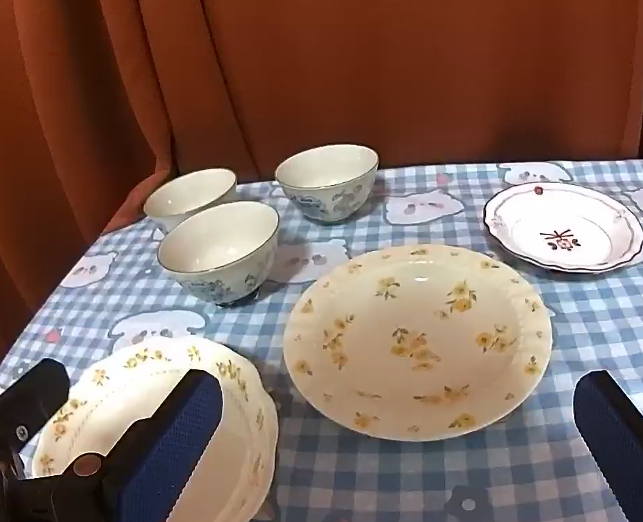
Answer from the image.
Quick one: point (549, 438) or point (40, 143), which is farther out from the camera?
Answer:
Point (40, 143)
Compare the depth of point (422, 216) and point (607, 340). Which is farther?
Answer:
Point (422, 216)
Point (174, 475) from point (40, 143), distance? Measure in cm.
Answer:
72.1 cm
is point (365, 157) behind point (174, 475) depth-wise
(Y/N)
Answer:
Y
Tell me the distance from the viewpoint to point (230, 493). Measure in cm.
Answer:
25.0 cm
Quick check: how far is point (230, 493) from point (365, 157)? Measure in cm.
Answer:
41.0 cm
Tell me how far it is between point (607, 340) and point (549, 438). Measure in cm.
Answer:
11.4 cm
